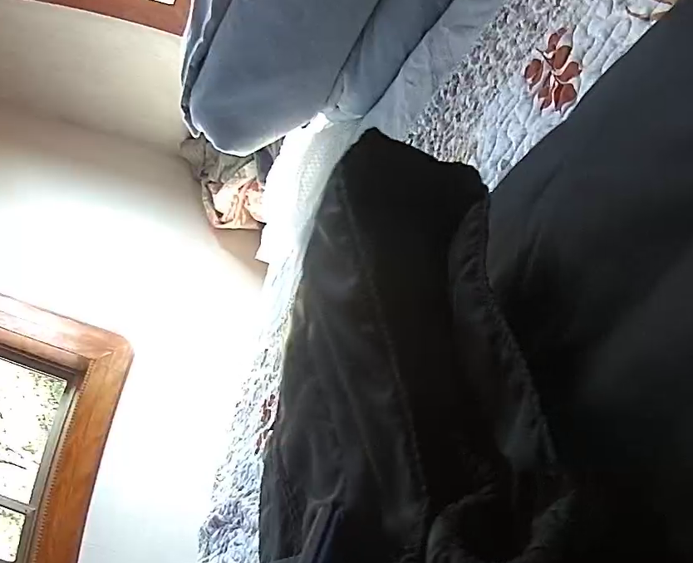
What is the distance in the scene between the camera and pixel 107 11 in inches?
69.01

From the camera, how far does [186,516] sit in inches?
54.62

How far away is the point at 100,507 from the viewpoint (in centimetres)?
128.4

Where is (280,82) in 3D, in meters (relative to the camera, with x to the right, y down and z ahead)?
(-0.122, -0.347, 0.838)

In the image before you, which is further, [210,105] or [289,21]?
[210,105]

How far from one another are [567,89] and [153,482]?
152.1 cm

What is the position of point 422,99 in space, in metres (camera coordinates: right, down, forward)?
(0.089, -0.238, 0.626)

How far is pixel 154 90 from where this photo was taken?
203.7cm

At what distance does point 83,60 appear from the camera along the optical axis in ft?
6.281

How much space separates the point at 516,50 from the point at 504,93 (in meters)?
0.056

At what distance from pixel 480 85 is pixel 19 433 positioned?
1.621 metres

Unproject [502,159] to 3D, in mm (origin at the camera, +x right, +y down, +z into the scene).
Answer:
(101, -85, 329)

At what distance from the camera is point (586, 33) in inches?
10.75

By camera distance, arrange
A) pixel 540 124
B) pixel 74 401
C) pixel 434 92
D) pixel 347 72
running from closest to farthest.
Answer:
pixel 540 124 → pixel 434 92 → pixel 347 72 → pixel 74 401

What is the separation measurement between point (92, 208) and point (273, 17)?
1440 millimetres

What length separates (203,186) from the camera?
2115 mm

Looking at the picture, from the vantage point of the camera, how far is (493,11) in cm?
50.8

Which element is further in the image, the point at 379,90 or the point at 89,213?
the point at 89,213

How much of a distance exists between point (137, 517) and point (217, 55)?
1241mm

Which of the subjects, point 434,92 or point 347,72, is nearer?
point 434,92

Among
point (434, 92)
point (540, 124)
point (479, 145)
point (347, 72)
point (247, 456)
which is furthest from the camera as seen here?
point (347, 72)

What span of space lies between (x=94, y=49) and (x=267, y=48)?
1.598 meters

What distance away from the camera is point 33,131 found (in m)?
1.989
